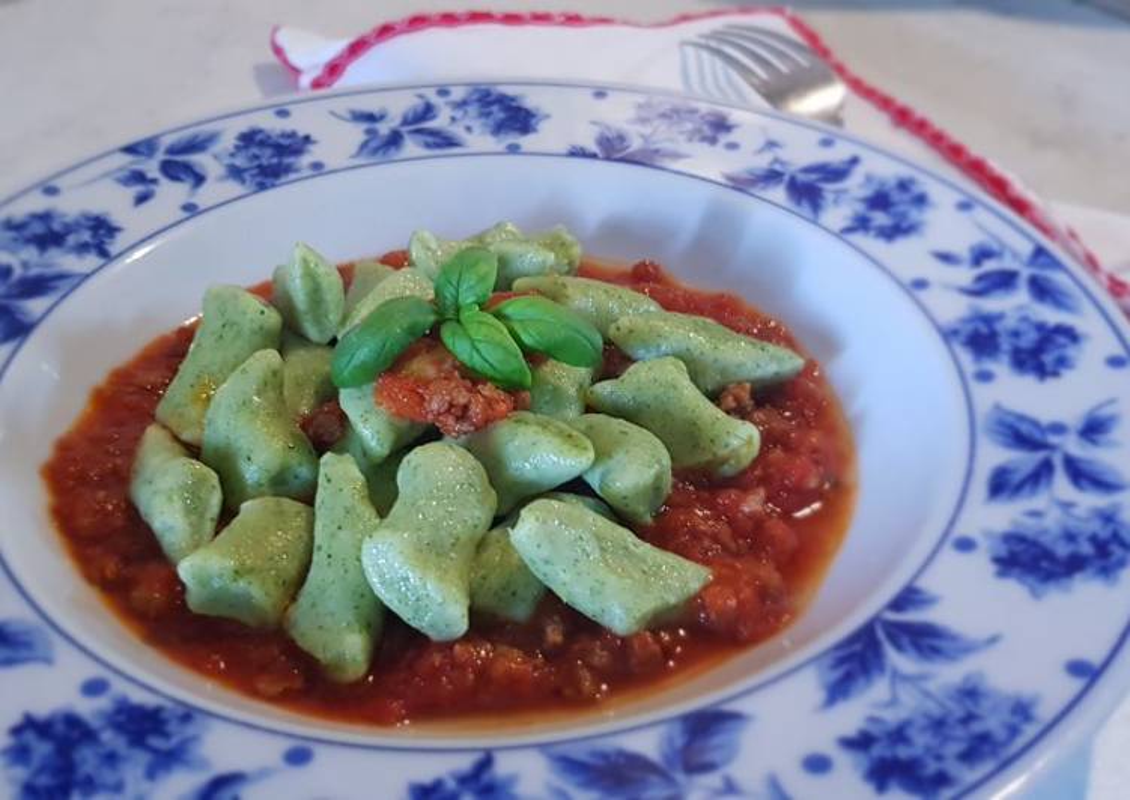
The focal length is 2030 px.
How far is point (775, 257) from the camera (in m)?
0.439
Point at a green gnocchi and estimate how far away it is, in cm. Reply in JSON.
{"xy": [423, 480], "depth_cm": 35.7}
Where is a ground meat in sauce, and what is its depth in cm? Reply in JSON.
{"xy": [489, 650], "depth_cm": 35.1}
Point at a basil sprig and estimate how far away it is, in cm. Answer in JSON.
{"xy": [467, 328], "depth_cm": 36.7}
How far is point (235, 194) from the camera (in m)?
0.436
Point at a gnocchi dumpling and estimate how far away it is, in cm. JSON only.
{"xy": [339, 576], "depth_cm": 35.2}
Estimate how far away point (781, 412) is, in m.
0.410
